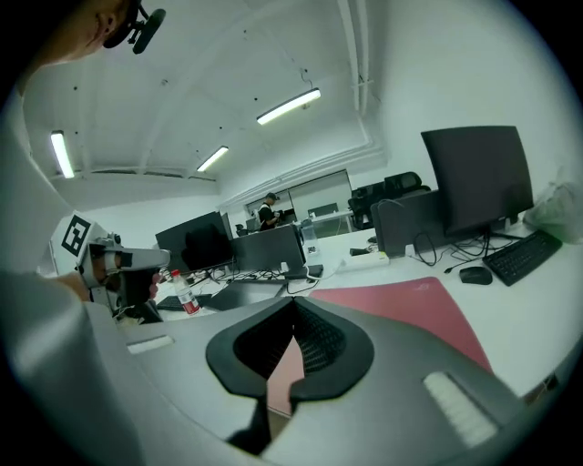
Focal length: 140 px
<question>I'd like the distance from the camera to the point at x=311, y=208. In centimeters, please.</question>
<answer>The depth is 388.8 centimeters.</answer>
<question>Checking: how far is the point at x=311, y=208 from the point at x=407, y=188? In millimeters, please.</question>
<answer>Close to 2964 millimeters.</answer>
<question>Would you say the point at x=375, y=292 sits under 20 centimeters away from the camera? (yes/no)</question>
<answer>No</answer>
